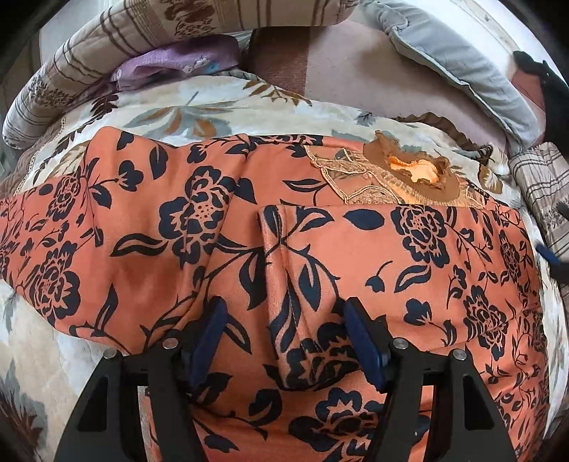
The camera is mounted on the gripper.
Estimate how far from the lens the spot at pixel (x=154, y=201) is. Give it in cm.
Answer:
13.0
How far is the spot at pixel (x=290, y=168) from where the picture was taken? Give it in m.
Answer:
0.179
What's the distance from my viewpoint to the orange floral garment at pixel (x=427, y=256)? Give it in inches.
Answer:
5.8
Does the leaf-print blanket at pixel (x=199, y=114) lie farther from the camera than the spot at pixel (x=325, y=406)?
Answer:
yes
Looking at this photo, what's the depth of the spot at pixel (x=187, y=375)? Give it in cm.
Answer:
6.2
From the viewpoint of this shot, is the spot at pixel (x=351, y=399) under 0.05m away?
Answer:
no
